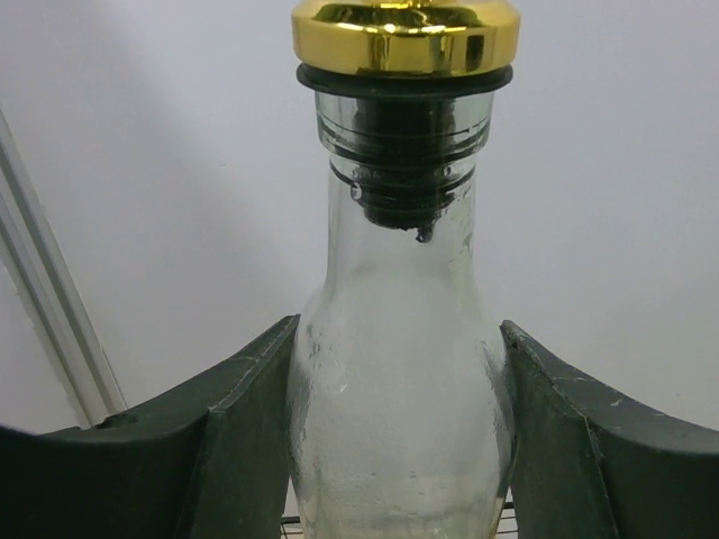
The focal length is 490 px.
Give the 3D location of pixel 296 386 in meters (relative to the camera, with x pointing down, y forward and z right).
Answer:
(0.027, 0.112, -0.014)

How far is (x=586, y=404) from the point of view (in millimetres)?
80

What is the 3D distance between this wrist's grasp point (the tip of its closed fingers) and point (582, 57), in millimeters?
267

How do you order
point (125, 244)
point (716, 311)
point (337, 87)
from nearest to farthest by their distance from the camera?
point (337, 87) < point (716, 311) < point (125, 244)

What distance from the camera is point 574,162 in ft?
1.096

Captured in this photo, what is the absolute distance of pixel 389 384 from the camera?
9.5 centimetres

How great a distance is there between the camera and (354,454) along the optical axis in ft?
0.327

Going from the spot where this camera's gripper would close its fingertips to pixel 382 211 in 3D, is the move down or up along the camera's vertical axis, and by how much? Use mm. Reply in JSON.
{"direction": "up", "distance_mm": 29}

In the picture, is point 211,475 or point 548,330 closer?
point 211,475

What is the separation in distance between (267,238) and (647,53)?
1.014 feet

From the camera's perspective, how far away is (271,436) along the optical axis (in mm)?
102

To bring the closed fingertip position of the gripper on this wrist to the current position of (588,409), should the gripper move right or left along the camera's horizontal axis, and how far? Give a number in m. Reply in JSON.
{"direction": "right", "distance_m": 0.026}

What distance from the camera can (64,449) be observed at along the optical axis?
44mm

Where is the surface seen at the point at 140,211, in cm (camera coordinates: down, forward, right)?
(-4.9, 42.8, -18.5)

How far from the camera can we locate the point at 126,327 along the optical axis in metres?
0.486

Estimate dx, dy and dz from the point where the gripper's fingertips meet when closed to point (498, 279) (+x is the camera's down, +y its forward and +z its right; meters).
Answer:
(-0.012, 0.228, 0.098)

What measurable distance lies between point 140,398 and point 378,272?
510mm

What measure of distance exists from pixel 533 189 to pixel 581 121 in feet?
0.183

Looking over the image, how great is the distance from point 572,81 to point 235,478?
0.331 meters

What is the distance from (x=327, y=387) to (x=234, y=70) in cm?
32.4

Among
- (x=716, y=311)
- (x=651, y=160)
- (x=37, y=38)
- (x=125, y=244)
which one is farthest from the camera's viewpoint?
(x=125, y=244)

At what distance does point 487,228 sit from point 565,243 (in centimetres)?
6.0

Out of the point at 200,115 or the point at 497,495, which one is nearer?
the point at 497,495

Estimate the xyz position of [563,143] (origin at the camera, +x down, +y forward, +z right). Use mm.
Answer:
(-89, 331, 144)

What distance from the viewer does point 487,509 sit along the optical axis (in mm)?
110

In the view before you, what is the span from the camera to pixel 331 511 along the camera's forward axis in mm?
107

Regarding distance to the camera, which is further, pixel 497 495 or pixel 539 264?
pixel 539 264
